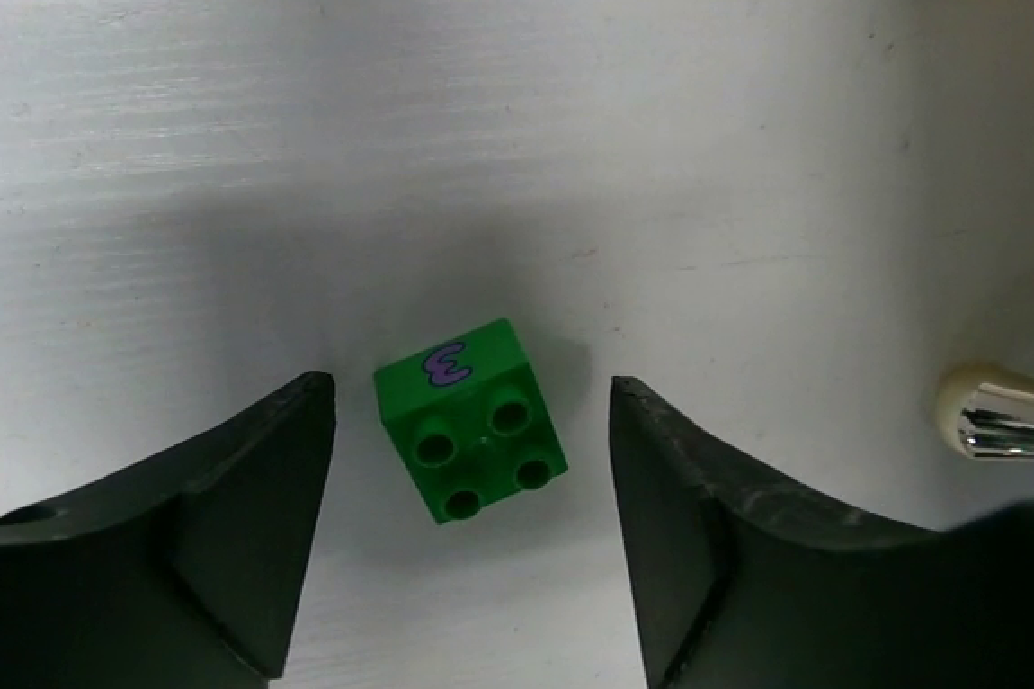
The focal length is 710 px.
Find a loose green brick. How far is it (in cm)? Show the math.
Pixel: (472, 421)
Endpoints: (437, 346), (500, 499)
Span in the image = √((500 - 437)² + (499 - 346)²) = 165 px
True span ≈ 3.5 cm
Depth = focal length × true span / span in the image = 710 × 3.5 / 165 = 15.1 cm
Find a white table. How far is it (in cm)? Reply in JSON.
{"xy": [292, 89], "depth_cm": 12.4}
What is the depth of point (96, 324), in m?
0.14
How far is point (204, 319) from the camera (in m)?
0.14
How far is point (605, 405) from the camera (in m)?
0.17
